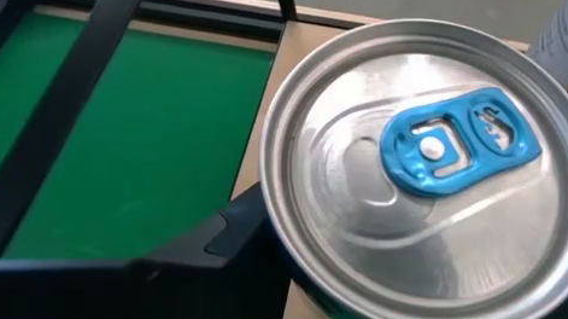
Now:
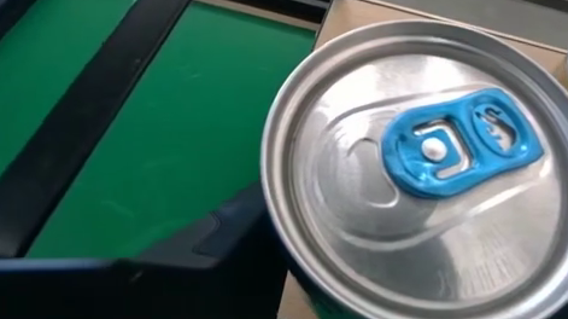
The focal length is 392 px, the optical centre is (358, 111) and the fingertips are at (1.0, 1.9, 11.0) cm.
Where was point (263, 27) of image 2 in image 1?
[220, 53]
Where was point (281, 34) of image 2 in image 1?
[240, 58]
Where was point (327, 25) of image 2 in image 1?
[283, 51]
